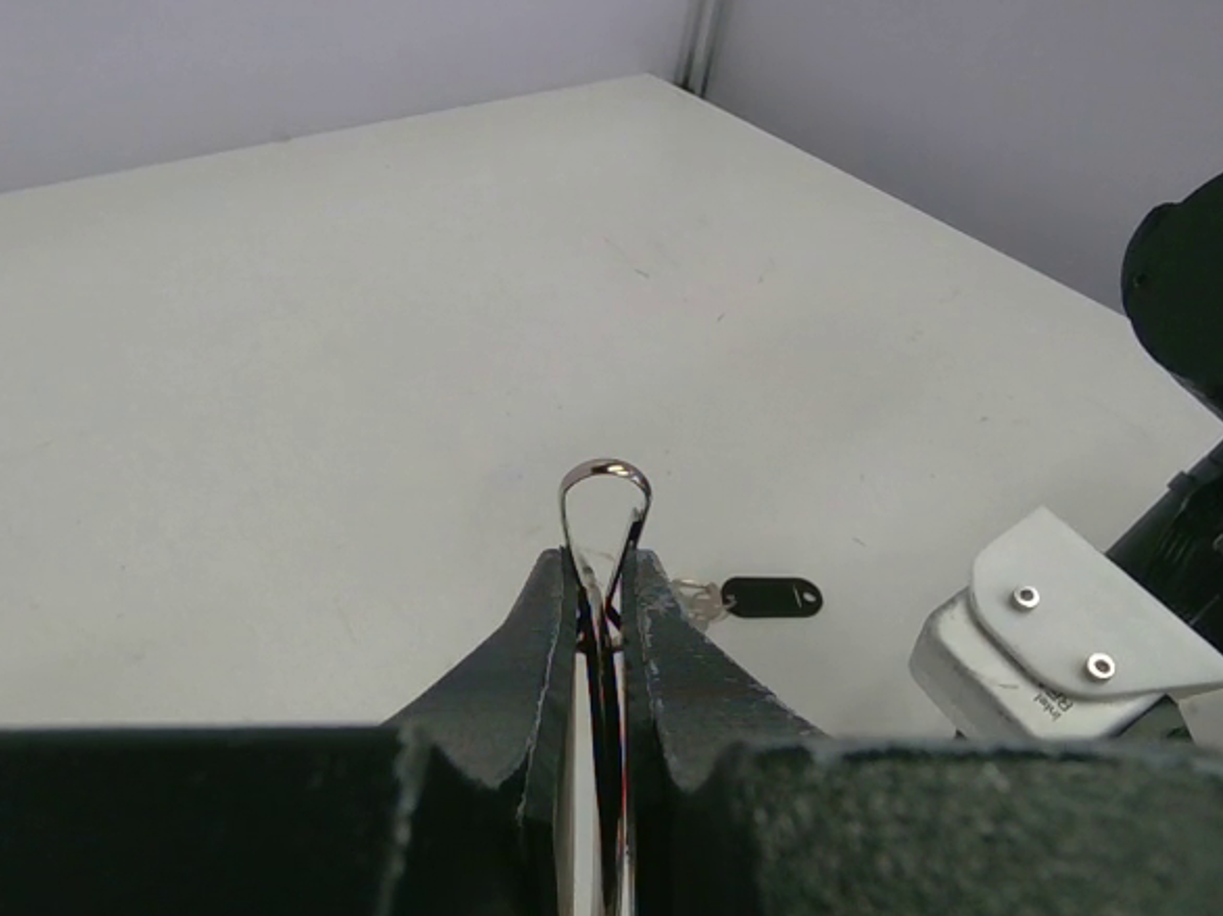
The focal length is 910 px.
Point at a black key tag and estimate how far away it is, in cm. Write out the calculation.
Position in the image: (754, 595)
Endpoints: (721, 596), (821, 596)
Span in the image = 821 − 721 = 100 px
True span ≈ 4.8 cm
Depth = focal length × true span / span in the image = 910 × 4.8 / 100 = 43.7 cm
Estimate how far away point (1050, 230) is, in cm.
74.6
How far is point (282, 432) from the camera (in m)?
0.46
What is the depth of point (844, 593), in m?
0.42
